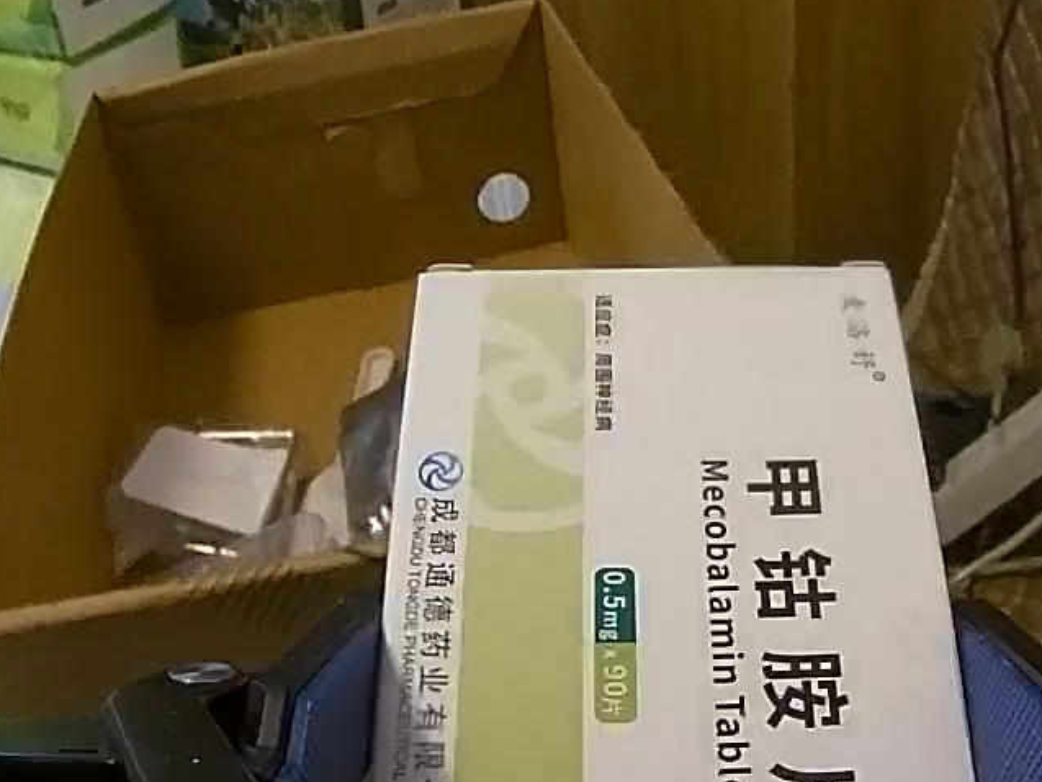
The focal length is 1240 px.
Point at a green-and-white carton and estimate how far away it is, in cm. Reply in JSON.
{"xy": [669, 704], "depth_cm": 12.6}
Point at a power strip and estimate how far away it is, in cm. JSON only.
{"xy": [997, 467], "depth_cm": 81.0}
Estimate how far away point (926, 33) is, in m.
1.036
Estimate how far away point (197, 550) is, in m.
0.403
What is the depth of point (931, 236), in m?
1.155
